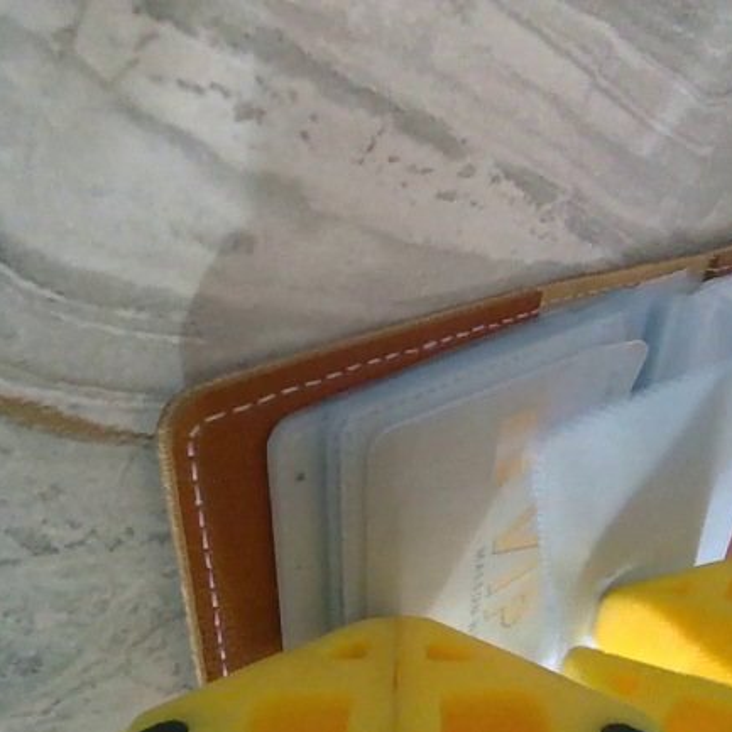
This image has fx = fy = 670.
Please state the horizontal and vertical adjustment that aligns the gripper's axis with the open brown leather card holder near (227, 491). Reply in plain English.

Before approaching the open brown leather card holder near (227, 491), the arm must first move 1.9 centimetres left and 3.1 centimetres up.

